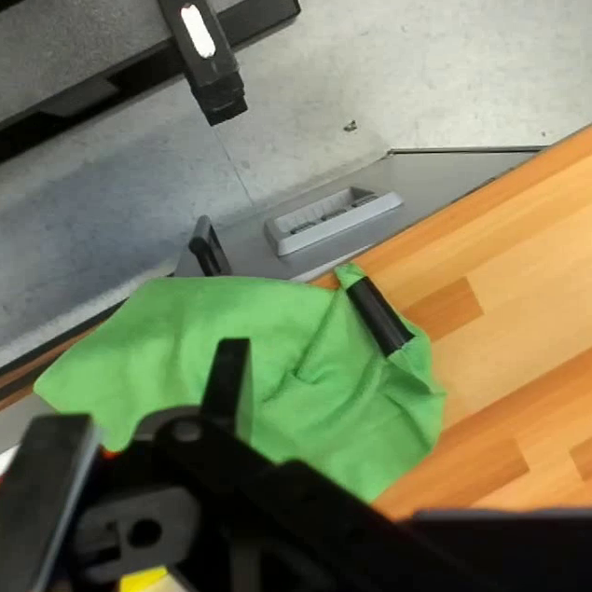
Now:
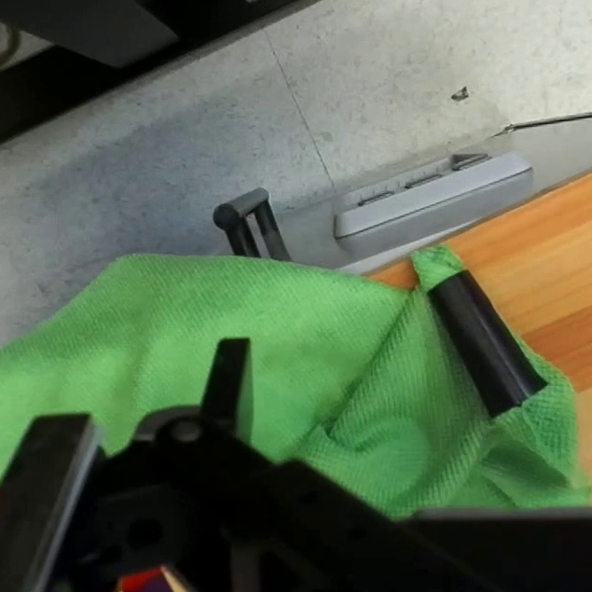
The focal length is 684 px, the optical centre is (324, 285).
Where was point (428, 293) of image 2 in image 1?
[346, 290]
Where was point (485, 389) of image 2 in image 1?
[382, 344]
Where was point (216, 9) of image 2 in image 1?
[149, 67]
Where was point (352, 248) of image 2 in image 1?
[290, 262]
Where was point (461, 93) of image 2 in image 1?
[351, 125]
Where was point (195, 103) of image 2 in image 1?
[132, 141]
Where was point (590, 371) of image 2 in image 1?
[440, 329]
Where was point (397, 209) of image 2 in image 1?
[318, 235]
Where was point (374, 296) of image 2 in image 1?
[315, 295]
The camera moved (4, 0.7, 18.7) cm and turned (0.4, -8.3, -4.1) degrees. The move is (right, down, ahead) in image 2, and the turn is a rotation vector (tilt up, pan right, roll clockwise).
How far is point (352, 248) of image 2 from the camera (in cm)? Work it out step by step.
Same point in image 1: (290, 262)
Lens distortion: small
Without the rotation = (290, 262) rotated by (-0.4, 8.3, 4.1) degrees = (391, 268)
Disparity in x = 391 - 352 = 39 px
Pixels from centre = 391 - 324 = 67 px
Depth = (focal length · move right - pixels from centre · move ahead) / disparity = (684 · 4 - 67 · 18.7) / 39 = (2736 - 1252.9) / 39 = 1483.1 / 39 = 38.0 cm
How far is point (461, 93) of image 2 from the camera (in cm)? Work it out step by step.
Same point in image 1: (351, 125)
Lens distortion: small
Without the rotation = (351, 125) rotated by (-0.4, 8.3, 4.1) degrees = (463, 133)
Disparity in y = 133 - 93 = 40 px
Pixels from centre = 133 - 285 = -152 px
Depth = (focal length · move down - pixels from centre · move ahead) / disparity = (684 · 0.7 - (-152) · 18.7) / 40 = (478.8 - (-2842.4)) / 40 = 3321.2 / 40 = 83.0 cm
